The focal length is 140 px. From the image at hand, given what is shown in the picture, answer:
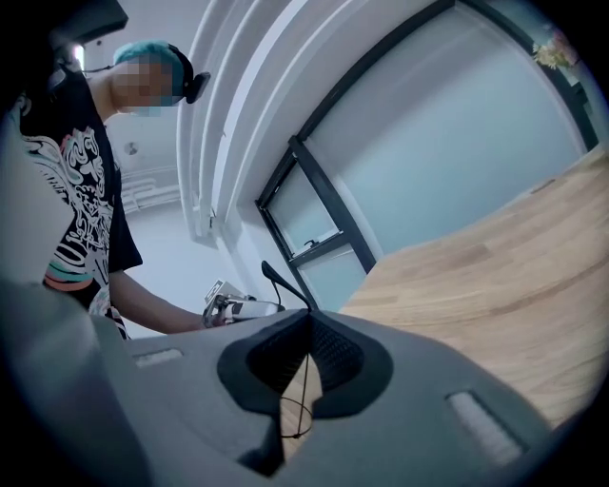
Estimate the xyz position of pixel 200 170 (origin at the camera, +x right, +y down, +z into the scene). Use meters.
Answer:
(-1.066, -0.694, 1.179)

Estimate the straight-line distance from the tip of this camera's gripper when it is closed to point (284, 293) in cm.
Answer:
164.1

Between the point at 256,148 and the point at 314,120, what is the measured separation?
545 millimetres

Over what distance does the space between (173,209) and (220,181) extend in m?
1.64

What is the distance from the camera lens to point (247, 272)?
6.931 feet

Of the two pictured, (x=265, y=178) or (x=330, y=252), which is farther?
(x=265, y=178)

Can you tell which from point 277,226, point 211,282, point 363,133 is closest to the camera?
point 363,133

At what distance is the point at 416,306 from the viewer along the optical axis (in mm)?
230

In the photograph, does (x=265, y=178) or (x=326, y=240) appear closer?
(x=326, y=240)

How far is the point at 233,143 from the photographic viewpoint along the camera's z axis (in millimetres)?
1109

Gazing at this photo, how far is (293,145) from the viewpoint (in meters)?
1.14

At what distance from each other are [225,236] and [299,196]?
151.3 cm

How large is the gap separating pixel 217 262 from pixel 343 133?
261.5cm

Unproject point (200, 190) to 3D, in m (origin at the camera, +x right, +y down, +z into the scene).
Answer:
(-1.210, -0.559, 1.386)

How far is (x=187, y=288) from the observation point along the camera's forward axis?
6.205 feet

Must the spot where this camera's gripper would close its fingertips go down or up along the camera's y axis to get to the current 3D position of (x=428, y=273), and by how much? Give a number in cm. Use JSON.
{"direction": "down", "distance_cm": 3.5}

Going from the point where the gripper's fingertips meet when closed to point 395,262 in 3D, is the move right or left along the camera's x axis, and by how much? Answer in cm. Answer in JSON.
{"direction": "right", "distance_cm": 35.3}

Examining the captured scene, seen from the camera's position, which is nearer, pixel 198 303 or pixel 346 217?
pixel 346 217

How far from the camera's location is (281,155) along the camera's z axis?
1.32 meters

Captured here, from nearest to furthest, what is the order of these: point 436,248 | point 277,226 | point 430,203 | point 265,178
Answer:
1. point 436,248
2. point 430,203
3. point 265,178
4. point 277,226

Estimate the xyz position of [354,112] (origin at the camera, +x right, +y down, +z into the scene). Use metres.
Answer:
(0.357, -0.930, 0.820)

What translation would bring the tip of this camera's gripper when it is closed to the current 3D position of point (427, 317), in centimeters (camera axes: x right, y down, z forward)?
(22.1, 8.4, 8.2)

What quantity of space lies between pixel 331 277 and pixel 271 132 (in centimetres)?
144.2

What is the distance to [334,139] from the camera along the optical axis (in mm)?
1001

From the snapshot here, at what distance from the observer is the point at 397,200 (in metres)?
0.86

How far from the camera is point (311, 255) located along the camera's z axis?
4.943ft

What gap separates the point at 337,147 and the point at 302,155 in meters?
0.30
